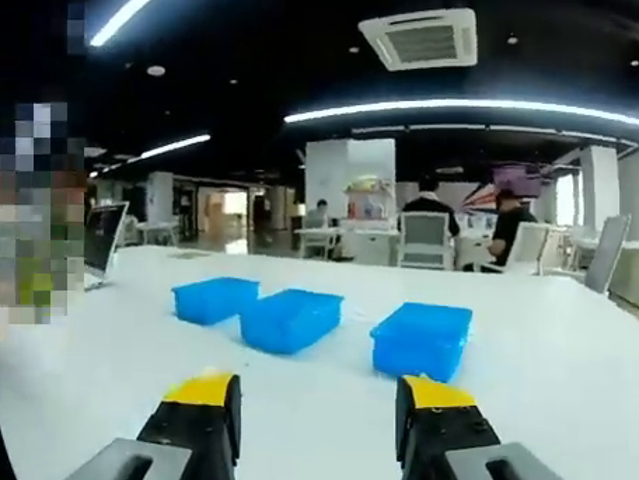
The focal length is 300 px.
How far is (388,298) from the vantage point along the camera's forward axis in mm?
733

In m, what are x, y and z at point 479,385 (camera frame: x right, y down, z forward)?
(0.211, 0.190, 0.314)

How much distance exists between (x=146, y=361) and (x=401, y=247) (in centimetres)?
252.4

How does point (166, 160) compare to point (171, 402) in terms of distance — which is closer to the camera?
point (171, 402)

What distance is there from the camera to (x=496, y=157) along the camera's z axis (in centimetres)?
436.2

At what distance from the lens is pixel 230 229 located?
4.57 meters

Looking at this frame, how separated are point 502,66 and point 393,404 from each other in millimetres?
3286

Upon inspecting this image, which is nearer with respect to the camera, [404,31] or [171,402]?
[171,402]

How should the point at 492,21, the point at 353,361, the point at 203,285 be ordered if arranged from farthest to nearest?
the point at 492,21 → the point at 203,285 → the point at 353,361

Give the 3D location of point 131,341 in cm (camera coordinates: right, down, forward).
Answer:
(-32.4, 17.6, 41.5)

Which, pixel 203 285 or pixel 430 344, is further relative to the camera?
pixel 203 285

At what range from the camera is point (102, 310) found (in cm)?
53.1

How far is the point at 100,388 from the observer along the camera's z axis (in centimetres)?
26.6

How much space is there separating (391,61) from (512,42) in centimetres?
120.3

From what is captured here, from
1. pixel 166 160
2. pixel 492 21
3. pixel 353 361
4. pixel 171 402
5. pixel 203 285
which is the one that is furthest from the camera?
pixel 166 160

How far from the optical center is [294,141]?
15.417ft

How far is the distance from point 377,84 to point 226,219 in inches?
119.04

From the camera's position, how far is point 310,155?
457.2cm

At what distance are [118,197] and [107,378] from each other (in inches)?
215.85

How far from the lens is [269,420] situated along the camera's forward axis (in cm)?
27.0

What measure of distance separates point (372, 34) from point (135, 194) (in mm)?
4626

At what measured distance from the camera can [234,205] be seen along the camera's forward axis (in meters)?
4.57

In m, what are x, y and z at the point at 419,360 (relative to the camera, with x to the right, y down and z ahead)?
(0.125, 0.150, 0.334)
